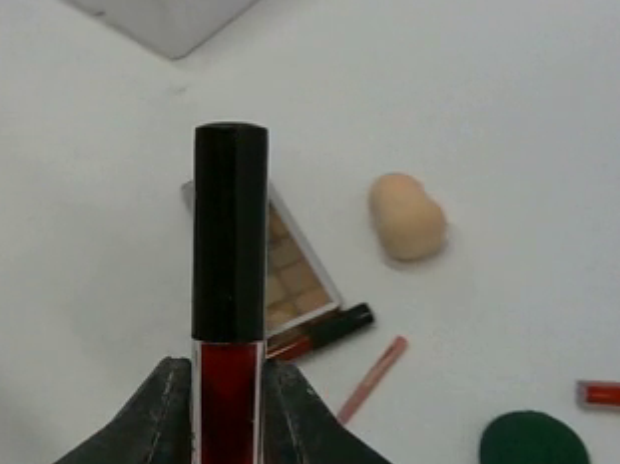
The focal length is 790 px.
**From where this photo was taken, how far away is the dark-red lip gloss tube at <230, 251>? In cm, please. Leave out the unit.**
13.5

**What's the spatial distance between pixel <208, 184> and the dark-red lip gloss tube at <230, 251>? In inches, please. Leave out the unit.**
0.5

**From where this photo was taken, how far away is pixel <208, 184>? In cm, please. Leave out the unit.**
13.7

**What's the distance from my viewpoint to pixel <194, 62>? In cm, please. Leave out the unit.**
58.3

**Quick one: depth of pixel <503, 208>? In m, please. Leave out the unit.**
0.480

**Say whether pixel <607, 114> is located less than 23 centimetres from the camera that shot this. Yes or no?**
No.

